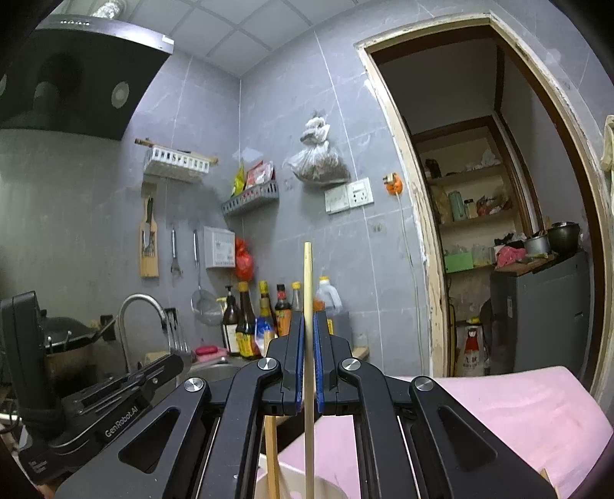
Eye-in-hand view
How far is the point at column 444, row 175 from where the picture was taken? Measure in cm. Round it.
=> 169 cm
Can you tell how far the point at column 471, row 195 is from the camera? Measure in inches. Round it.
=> 62 in
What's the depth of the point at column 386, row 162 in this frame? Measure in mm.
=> 699 mm
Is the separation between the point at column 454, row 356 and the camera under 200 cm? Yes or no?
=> yes
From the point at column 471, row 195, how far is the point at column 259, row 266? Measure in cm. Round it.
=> 177 cm
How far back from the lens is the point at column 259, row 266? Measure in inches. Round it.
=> 40 in
